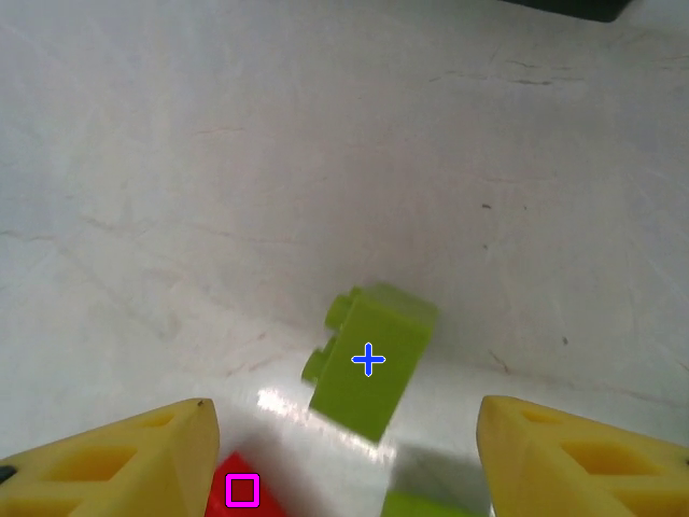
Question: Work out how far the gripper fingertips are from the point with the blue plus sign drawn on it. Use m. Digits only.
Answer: 0.014

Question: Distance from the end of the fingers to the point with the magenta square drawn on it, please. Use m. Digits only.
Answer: 0.062

